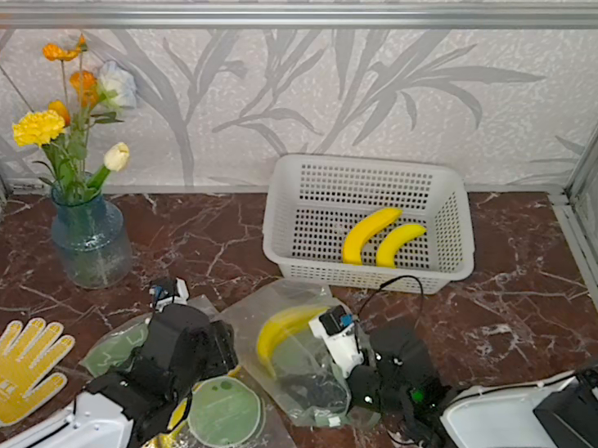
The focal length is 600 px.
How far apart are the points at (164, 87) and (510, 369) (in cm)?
76.6
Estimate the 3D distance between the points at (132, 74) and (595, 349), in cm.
90.4
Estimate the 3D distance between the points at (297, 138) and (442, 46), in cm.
31.4
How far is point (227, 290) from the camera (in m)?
1.077
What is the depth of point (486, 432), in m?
0.637
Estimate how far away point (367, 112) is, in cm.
114.5
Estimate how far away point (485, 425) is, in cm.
63.1
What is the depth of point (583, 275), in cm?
112.0
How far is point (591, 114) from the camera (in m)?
1.144
